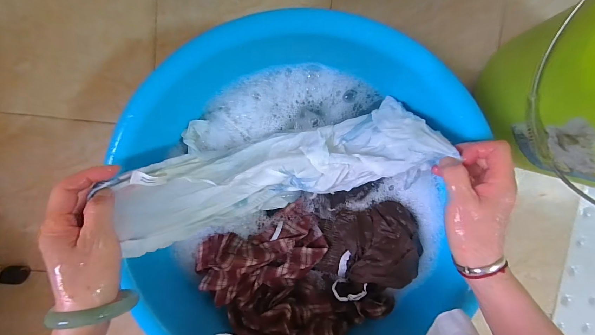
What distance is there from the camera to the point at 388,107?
37.3 cm

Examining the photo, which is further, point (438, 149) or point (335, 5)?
point (335, 5)

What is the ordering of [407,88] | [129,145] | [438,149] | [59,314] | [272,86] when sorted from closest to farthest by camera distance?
[59,314] < [438,149] < [129,145] < [407,88] < [272,86]

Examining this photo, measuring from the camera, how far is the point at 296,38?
35.8 centimetres

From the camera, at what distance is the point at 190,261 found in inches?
16.45

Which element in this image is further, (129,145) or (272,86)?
(272,86)

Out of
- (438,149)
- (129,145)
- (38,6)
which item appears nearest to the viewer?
(438,149)

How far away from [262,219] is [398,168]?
216 millimetres

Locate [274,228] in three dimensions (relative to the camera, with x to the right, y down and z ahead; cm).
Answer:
(-3.5, 9.3, 41.0)

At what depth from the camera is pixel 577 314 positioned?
1.796 feet

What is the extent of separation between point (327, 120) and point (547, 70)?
276 mm

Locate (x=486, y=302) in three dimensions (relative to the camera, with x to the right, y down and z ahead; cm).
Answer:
(18.4, 13.1, 26.0)

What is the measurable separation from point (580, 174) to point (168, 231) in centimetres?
49.4

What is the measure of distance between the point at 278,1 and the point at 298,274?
0.454 m

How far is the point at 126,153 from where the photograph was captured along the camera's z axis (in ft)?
1.093

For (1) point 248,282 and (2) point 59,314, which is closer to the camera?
(2) point 59,314

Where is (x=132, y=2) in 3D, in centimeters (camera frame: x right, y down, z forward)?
(-28.5, -28.6, 46.4)

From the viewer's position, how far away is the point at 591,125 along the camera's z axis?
0.275 metres

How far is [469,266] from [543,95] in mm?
240

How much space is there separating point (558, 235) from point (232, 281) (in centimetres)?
60.8

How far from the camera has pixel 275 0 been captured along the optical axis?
463 millimetres

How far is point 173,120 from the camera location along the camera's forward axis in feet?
1.233

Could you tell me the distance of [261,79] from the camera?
40.1cm
